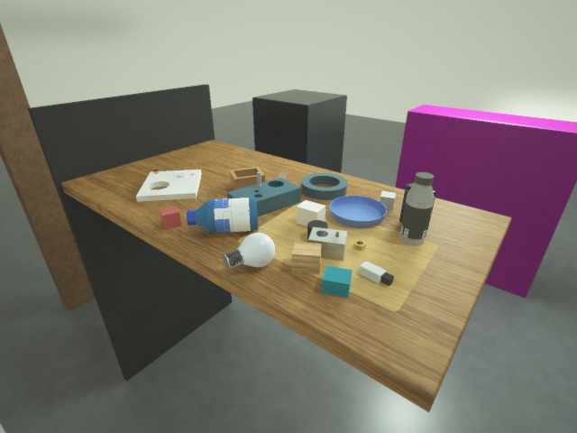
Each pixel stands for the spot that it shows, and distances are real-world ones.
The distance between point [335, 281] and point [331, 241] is 9.7 centimeters.
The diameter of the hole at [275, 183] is 3.9 centimeters.
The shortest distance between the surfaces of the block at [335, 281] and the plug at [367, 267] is 2.7 centimeters.
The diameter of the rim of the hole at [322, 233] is 2.2 centimeters.
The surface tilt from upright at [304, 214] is 1°.
